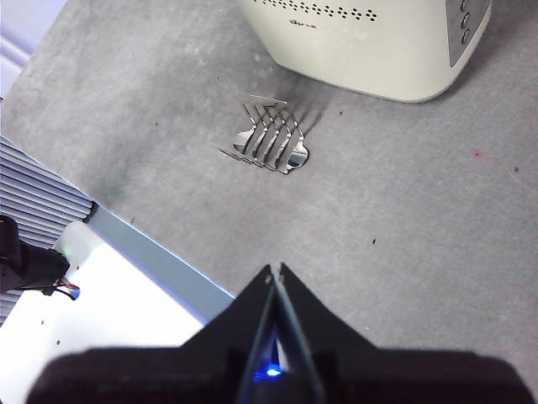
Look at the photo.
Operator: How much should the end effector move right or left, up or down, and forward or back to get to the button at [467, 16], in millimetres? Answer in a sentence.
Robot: Your fingertips get to the button at [467, 16] if you move the hand 172 mm right, 103 mm up and 273 mm forward.
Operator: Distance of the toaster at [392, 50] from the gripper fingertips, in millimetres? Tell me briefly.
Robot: Distance from the fingertips to the toaster at [392, 50]: 293 mm.
